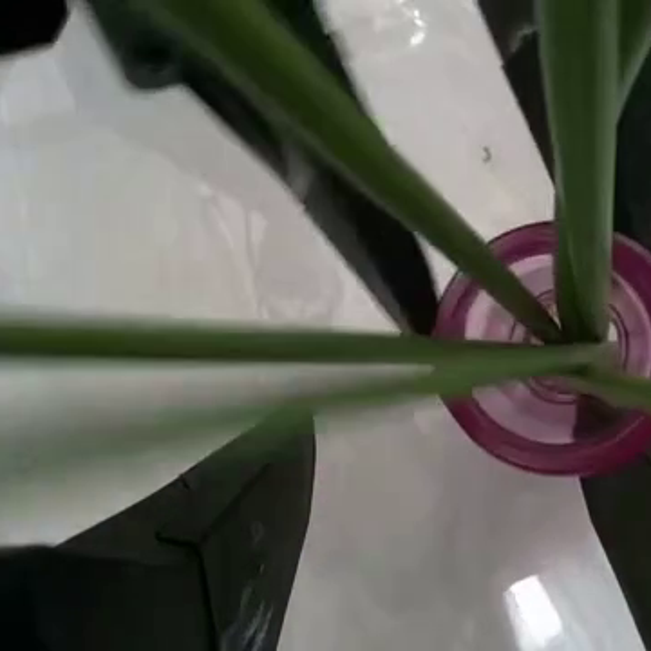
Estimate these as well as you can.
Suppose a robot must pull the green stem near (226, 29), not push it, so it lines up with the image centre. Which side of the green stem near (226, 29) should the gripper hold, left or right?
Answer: right
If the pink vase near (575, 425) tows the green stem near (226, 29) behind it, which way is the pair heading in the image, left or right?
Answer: right
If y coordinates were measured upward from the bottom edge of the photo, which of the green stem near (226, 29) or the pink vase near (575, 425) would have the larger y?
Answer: the green stem
